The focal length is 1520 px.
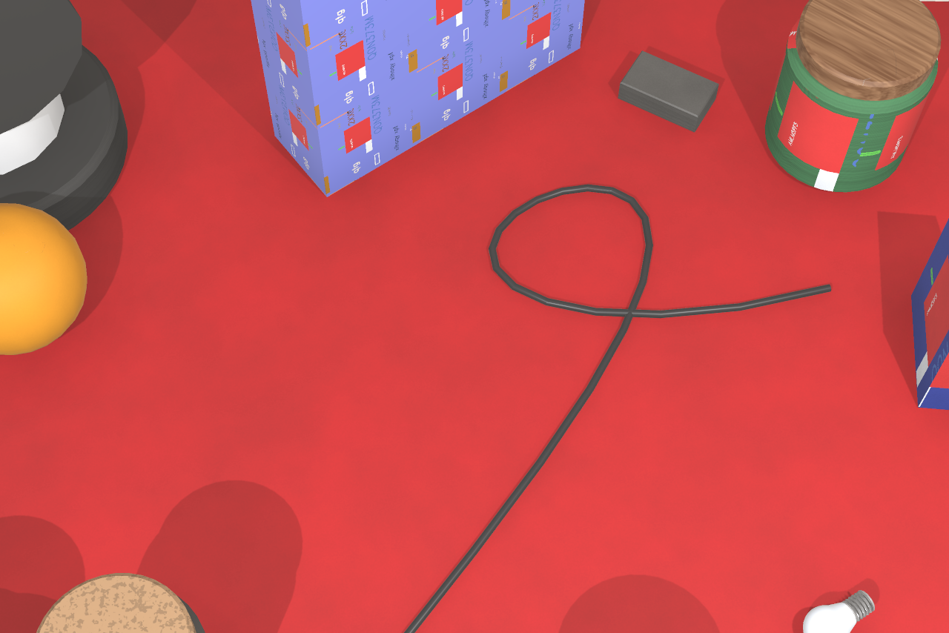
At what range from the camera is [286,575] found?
746 mm

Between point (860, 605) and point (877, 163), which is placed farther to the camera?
point (877, 163)

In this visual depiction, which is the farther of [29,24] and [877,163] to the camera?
[877,163]

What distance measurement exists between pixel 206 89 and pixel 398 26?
0.546 feet

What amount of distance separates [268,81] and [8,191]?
0.151 meters

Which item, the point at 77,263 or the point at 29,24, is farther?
the point at 77,263

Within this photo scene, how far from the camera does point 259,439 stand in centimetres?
78.3

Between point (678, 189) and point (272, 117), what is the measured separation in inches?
9.21

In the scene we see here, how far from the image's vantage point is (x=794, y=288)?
831mm

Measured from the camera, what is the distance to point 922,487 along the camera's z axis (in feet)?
2.532

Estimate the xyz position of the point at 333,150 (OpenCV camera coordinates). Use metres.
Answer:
(-0.077, -0.090, 0.829)

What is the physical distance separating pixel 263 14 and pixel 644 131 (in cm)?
23.7

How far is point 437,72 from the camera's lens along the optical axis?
2.748ft

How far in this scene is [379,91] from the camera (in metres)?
0.816

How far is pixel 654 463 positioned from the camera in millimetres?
778

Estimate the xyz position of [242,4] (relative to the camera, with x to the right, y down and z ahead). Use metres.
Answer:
(-0.142, -0.191, 0.933)

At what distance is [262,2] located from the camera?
30.28 inches

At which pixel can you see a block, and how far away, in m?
[668, 91], 0.880 m
